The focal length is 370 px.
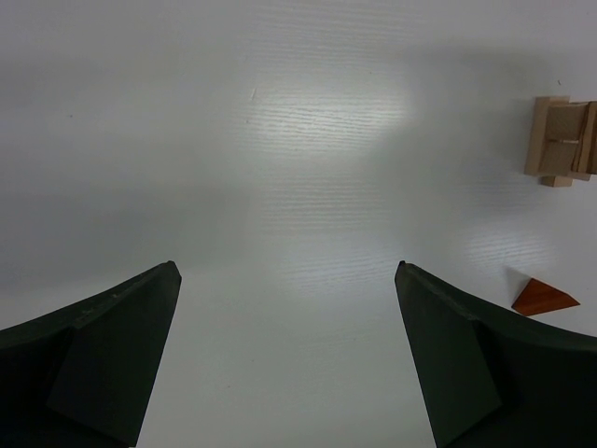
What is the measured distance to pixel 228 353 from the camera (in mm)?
324

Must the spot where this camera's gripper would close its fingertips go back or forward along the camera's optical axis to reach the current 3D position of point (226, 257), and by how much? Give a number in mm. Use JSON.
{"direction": "forward", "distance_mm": 150}

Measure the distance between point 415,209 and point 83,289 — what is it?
0.285 meters

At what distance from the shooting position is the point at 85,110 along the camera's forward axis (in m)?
0.243

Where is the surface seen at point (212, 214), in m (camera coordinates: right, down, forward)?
(-0.070, -0.008, 0.286)

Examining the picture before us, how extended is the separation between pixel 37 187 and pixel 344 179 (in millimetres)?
226

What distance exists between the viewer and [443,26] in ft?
0.975

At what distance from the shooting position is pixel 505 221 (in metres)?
0.373

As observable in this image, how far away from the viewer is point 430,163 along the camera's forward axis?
0.330 metres

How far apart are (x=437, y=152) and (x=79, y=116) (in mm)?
284

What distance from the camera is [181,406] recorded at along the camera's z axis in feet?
1.071

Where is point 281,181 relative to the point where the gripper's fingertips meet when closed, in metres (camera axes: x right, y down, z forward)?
(-0.010, -0.053, 0.145)

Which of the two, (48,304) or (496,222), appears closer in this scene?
(48,304)

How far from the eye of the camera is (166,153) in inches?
10.43

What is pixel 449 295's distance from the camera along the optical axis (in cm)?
10.2

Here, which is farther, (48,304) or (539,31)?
(539,31)

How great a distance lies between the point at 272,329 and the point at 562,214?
333mm

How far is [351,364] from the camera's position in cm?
36.8

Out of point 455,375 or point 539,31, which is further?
point 539,31

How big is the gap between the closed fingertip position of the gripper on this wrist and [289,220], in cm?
15.8

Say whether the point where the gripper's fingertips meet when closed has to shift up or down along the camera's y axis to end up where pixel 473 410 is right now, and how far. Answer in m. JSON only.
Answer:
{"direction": "down", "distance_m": 0.023}

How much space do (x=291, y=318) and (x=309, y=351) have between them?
0.138 feet

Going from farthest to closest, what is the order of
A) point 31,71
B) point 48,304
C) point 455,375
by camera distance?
1. point 48,304
2. point 31,71
3. point 455,375

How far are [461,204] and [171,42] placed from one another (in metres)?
0.284

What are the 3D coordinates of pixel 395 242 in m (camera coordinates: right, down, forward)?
(0.088, 0.017, 0.342)

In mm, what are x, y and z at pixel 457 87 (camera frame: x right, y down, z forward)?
(135, -119, 316)

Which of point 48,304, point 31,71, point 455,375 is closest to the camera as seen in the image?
point 455,375
